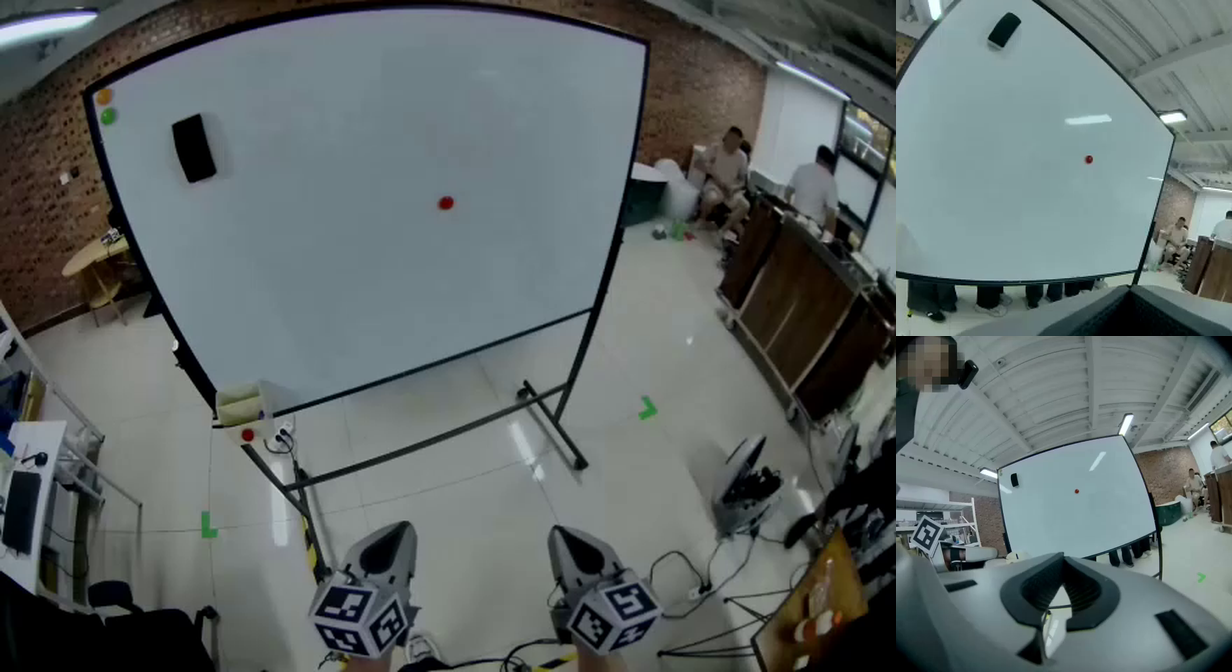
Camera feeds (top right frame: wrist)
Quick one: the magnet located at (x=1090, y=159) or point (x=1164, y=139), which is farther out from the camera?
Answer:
point (x=1164, y=139)
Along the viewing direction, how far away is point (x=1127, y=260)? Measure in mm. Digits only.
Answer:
836
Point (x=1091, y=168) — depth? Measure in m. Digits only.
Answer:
0.697
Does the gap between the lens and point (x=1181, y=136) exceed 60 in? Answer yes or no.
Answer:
Yes
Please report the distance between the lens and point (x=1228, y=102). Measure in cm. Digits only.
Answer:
169.8
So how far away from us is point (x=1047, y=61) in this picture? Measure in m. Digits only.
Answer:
0.589
